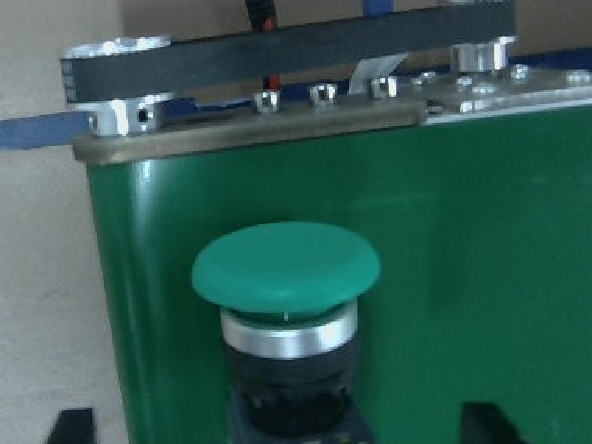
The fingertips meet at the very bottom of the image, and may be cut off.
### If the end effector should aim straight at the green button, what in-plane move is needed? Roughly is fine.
Right 4 millimetres / up 37 millimetres.

